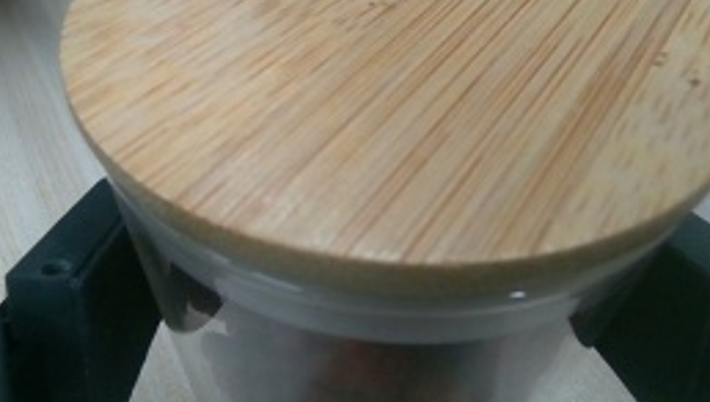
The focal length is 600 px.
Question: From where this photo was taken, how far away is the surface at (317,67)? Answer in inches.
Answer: Around 2.4 in.

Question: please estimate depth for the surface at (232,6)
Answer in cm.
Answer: Around 6.7 cm.

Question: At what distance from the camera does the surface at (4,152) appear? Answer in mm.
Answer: Around 228 mm.

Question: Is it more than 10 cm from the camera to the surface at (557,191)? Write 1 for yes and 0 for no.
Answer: 0

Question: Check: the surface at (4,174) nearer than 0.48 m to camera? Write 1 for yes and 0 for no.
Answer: 1

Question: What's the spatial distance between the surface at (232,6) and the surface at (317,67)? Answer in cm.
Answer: Around 1.5 cm.

